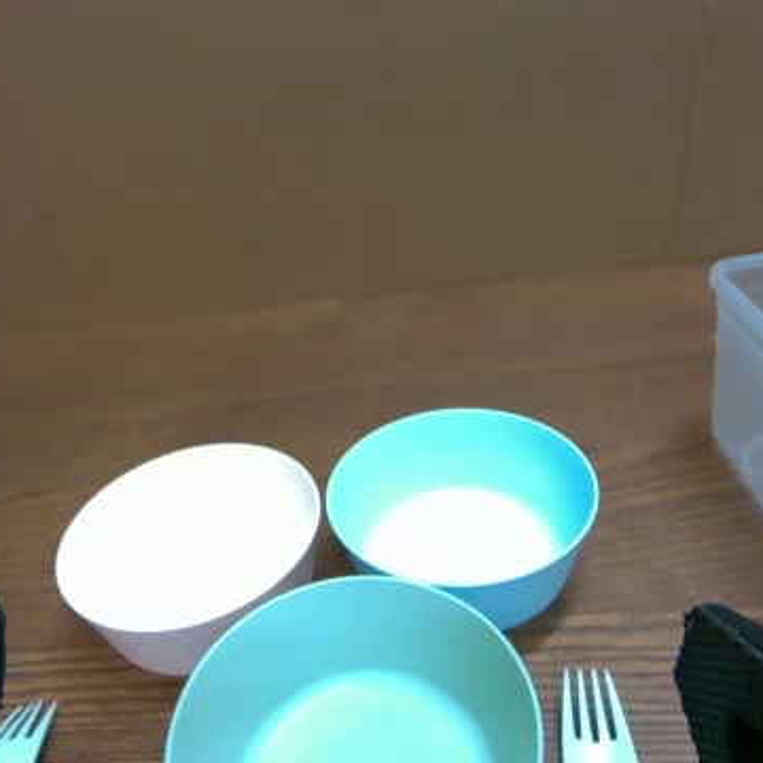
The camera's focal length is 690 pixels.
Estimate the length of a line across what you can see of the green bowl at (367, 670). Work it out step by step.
True span ≈ 11.3 cm
Edge pixels: (196, 669), (526, 669)
Apparent span = 526 - 196 = 330 px
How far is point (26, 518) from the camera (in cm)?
40.9
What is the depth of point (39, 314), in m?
0.638
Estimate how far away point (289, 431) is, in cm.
44.8
